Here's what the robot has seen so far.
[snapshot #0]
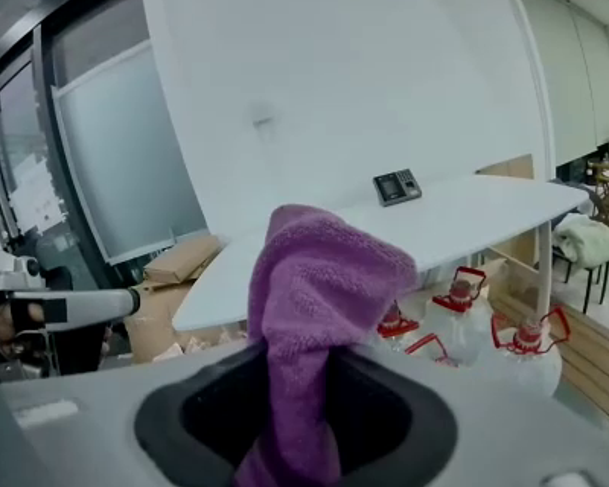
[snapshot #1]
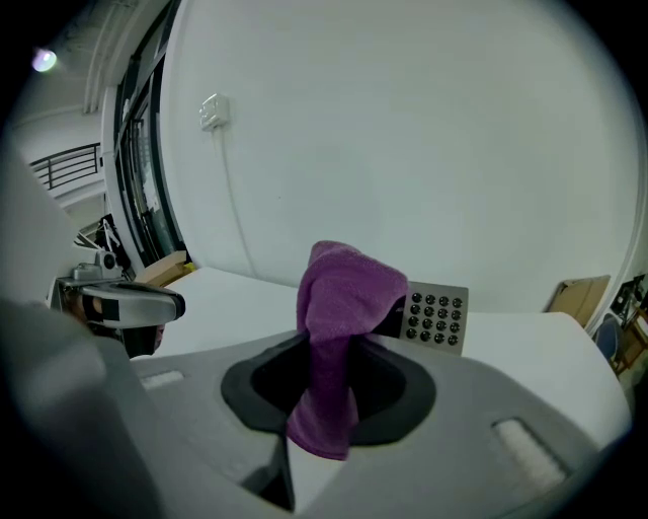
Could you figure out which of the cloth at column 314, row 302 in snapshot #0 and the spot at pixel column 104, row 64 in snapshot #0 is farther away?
the spot at pixel column 104, row 64 in snapshot #0
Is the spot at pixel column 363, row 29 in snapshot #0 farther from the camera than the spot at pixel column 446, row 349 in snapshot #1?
yes
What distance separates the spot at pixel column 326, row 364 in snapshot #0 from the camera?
around 9.4 cm
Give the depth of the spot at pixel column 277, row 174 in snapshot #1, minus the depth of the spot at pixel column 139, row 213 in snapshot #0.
-93.9 cm
